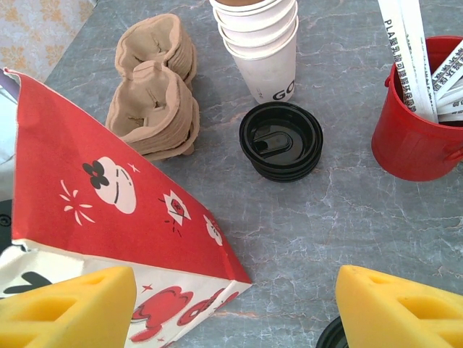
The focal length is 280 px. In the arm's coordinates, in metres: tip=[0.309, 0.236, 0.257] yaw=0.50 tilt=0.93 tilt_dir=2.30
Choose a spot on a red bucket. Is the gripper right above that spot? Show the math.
Red bucket: at (417, 148)
Where the gripper would land: (299, 296)
Gap right in the image ≈ 0.125 m
Gap up in the image ≈ 0.122 m
Image right, in the arm's axes = (cos(yaw), sin(yaw)) = (cos(0.50), sin(0.50)) = (0.878, 0.479)
Image up, in the arm's axes = (-sin(yaw), cos(yaw)) = (-0.479, 0.878)
Move = gap right × image right + gap up × image up = 0.125 × (0.878, 0.479) + 0.122 × (-0.479, 0.878) = (0.051, 0.167) m
Target = tip + move = (0.309, 0.236) + (0.051, 0.167) = (0.360, 0.403) m
Distance to move = √(0.051² + 0.167²) = 0.175 m
Lined up (within 0.02 m)? 0.175 ≥ 0.02, so no
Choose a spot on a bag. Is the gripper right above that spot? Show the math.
Bag: at (95, 208)
Where the gripper would land: (299, 296)
Gap right in the image ≈ -0.078 m
Gap up in the image ≈ 0.036 m
Image right, in the arm's axes = (cos(yaw), sin(yaw)) = (cos(0.50), sin(0.50)) = (0.878, 0.479)
Image up, in the arm's axes = (-sin(yaw), cos(yaw)) = (-0.479, 0.878)
Move = gap right × image right + gap up × image up = -0.078 × (0.878, 0.479) + 0.036 × (-0.479, 0.878) = (-0.086, -0.006) m
Target = tip + move = (0.309, 0.236) + (-0.086, -0.006) = (0.223, 0.230) m
Distance to move = √((-0.086)² + (-0.006)²) = 0.086 m
Lined up (within 0.02 m)? 0.086 ≥ 0.02, so no
